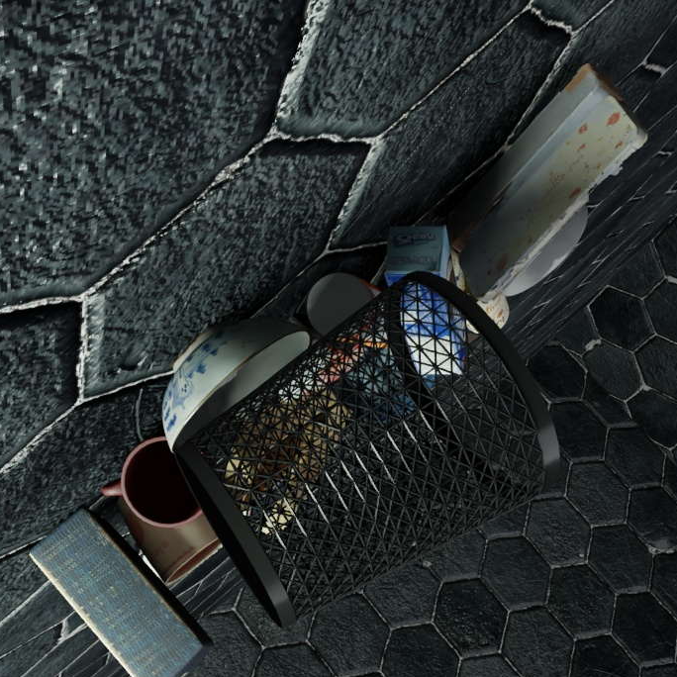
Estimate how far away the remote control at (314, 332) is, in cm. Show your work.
Opposite edges: (295, 313), (340, 344)
True size across the view ≈ 5.5 cm
Apparent size = √((340 − 295)² + (344 − 313)²) = 55 px
Focal length ≈ 910 px
Depth = focal length × true size / apparent size = 910 × 5.5 / 55 = 91.0 cm
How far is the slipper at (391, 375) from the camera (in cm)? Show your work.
Opposite edges: (338, 360), (464, 360)
True size across the view ≈ 17.3 cm
Apparent size = 464 − 338 = 126 px
Depth = focal length × true size / apparent size = 910 × 17.3 / 126 = 124.9 cm
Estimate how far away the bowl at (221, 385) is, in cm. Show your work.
Opposite edges: (164, 432), (304, 328)
True size across the view ≈ 14.5 cm
Apparent size = √((304 − 164)² + (432 − 328)²) = 174 px
Depth = focal length × true size / apparent size = 910 × 14.5 / 174 = 75.8 cm
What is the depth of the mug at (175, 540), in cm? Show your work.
Opposite edges: (122, 495), (173, 581)
True size across the view ≈ 10.9 cm
Apparent size = √((173 − 122)² + (581 − 495)²) = 100 px
Depth = focal length × true size / apparent size = 910 × 10.9 / 100 = 99.2 cm
